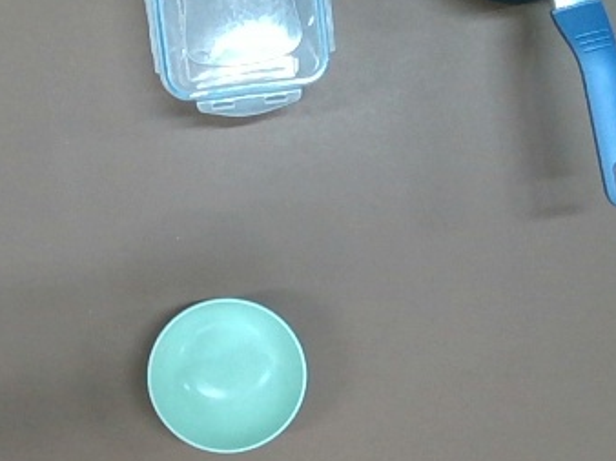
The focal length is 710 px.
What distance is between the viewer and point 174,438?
623 millimetres

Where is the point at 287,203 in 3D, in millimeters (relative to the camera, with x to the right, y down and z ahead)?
(-20, -23, 622)

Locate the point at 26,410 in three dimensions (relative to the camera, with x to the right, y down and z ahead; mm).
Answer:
(-254, 163, 606)

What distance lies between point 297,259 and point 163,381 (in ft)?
0.523

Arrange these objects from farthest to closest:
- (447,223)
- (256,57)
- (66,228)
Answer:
(447,223) → (66,228) → (256,57)

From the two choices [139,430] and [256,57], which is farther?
[139,430]

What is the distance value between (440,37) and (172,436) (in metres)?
0.423

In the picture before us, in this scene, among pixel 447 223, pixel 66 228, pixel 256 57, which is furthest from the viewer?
pixel 447 223

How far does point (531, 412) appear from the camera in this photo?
66.1 cm

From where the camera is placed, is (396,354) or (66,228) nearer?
(66,228)

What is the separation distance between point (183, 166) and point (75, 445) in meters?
0.271

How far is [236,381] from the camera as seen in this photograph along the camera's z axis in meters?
0.620

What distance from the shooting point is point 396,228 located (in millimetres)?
635

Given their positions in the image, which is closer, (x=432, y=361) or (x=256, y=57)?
(x=256, y=57)

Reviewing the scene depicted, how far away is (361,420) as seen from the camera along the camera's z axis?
2.112ft

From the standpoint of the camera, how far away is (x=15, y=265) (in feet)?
1.955

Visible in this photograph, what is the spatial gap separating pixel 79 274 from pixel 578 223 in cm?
44.5

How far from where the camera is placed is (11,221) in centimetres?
59.3

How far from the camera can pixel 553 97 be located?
642 millimetres

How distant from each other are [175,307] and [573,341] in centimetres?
36.1

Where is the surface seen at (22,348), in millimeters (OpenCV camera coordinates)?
(-254, 106, 602)

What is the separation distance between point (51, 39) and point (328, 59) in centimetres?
23.6

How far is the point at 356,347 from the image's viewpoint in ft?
2.096
